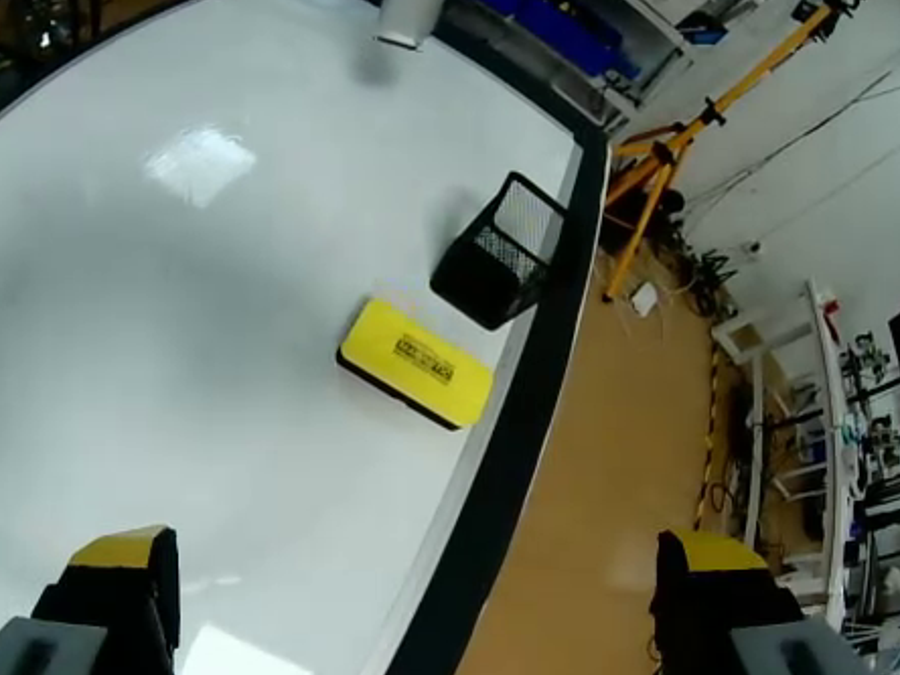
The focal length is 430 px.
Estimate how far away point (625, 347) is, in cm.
167.0
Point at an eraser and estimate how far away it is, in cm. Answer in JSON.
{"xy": [412, 361], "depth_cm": 29.5}
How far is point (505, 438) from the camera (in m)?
0.337
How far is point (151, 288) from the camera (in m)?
0.258
